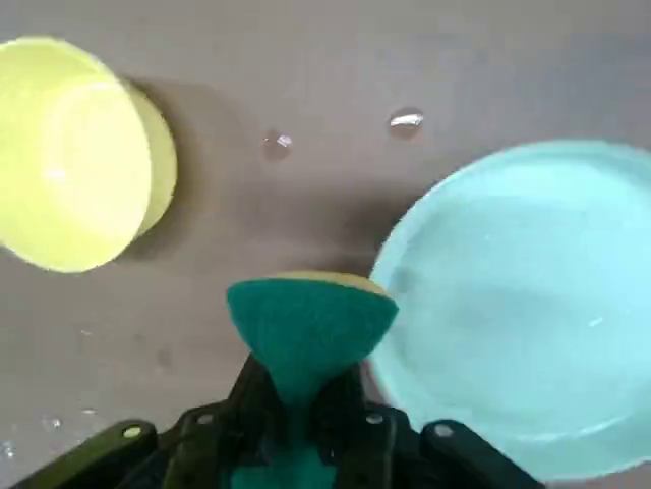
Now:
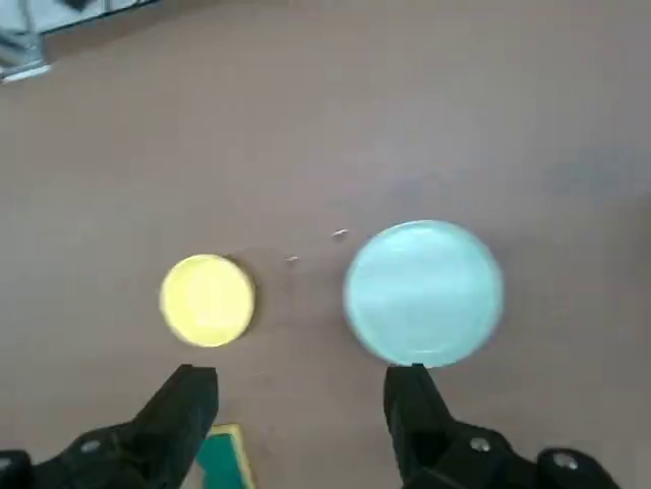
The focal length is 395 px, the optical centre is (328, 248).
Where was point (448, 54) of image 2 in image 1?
out of view
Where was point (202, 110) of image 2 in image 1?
out of view
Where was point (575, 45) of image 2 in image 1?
out of view
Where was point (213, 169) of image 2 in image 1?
out of view
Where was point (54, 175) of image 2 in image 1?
out of view
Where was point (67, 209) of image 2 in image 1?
out of view
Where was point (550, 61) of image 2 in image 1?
out of view
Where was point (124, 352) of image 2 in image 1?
out of view
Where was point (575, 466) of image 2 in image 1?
on the gripper
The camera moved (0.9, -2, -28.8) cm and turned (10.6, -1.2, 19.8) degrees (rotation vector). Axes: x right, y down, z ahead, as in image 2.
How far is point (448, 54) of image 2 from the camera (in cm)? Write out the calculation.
Match in image 1: out of view, so can't triangulate
Depth by eye ≈ 46.5 cm
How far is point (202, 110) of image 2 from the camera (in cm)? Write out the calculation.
Match in image 1: out of view, so can't triangulate
Depth by eye ≈ 51.6 cm
